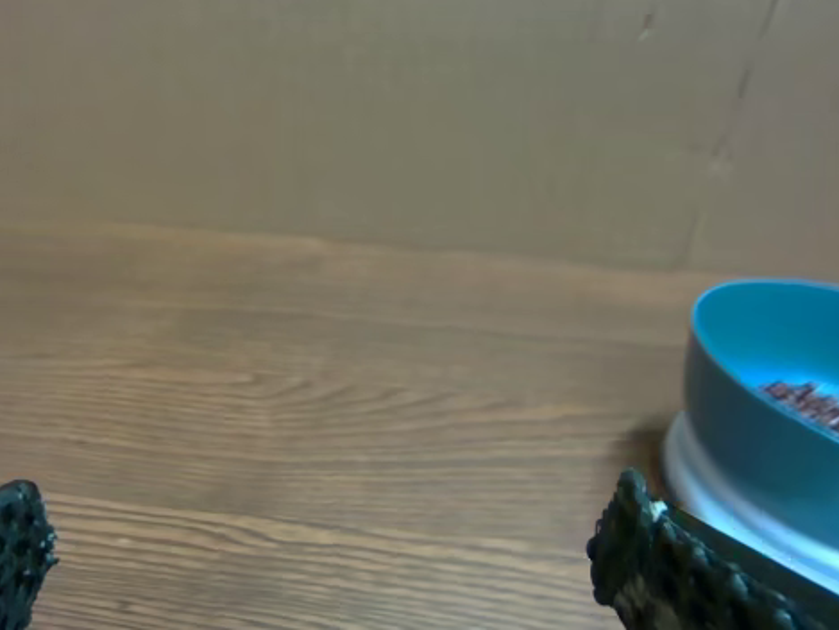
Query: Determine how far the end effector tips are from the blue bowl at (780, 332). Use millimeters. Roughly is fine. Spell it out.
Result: three hundred sixty-nine millimetres
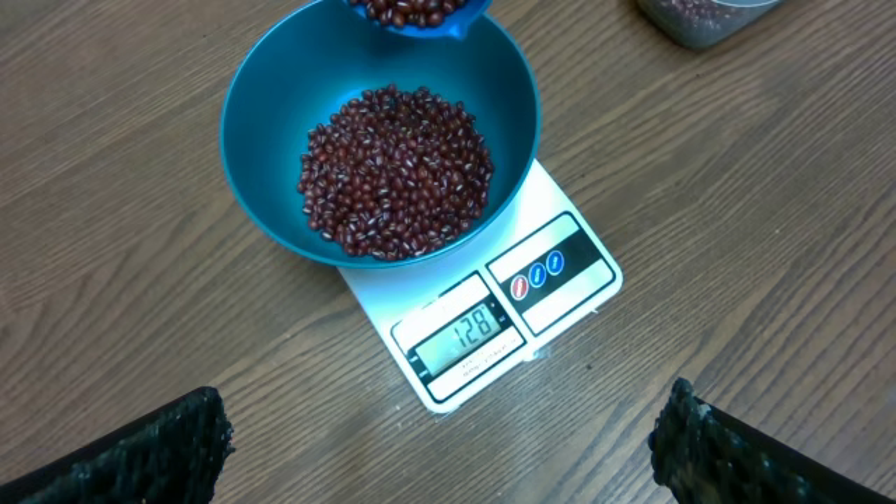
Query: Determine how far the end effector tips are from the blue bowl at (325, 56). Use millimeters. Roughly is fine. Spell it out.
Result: two hundred fifty-nine millimetres
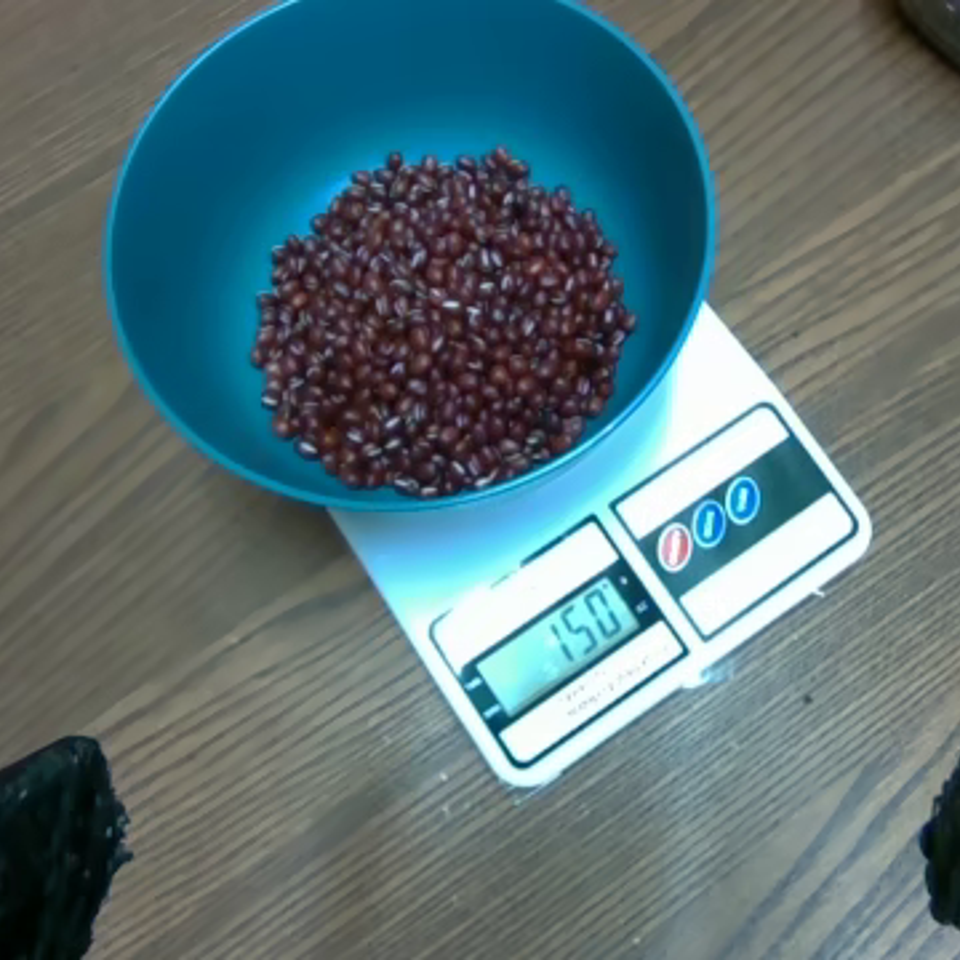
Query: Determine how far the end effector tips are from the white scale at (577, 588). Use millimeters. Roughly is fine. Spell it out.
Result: one hundred ninety-five millimetres
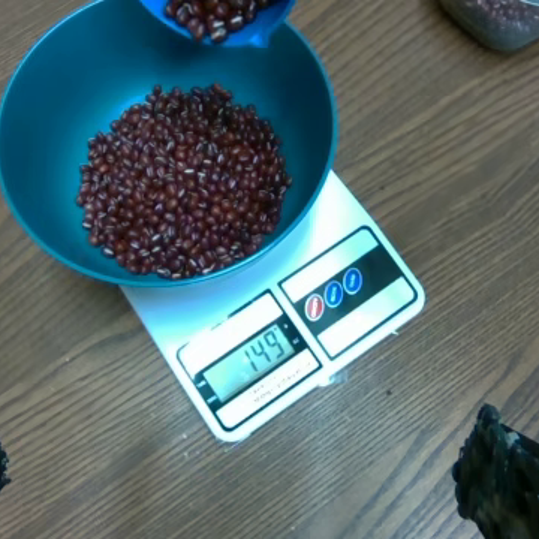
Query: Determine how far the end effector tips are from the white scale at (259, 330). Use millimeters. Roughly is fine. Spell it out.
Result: one hundred ninety-six millimetres
